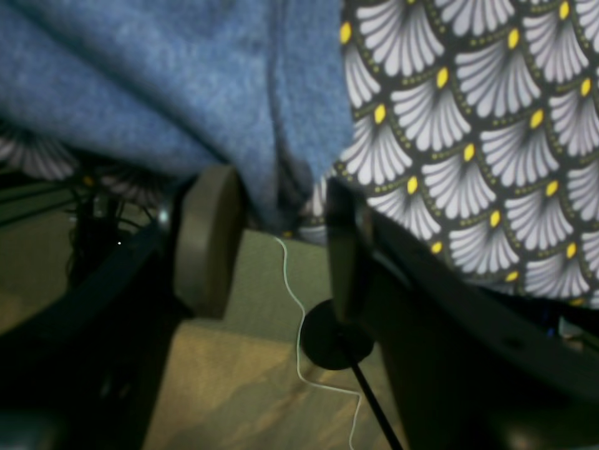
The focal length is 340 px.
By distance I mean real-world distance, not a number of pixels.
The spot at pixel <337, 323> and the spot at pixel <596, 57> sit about 35 in from each other.
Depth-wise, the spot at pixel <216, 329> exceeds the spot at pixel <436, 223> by 31 in.
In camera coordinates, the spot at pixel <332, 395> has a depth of 41 in.
